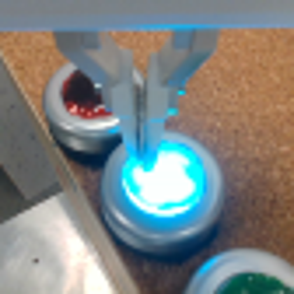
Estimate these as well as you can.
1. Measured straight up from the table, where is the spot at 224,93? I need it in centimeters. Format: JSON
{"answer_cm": 0.0}
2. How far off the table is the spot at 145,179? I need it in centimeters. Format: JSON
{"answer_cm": 4.4}
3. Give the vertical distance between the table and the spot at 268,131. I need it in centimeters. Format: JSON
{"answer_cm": 0.0}
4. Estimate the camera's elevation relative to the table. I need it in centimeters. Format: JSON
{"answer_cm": 21.3}
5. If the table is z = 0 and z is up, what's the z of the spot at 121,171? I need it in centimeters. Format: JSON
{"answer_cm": 4.3}
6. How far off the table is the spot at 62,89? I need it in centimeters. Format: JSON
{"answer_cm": 4.0}
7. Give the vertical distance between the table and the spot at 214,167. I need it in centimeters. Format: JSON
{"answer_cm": 3.7}
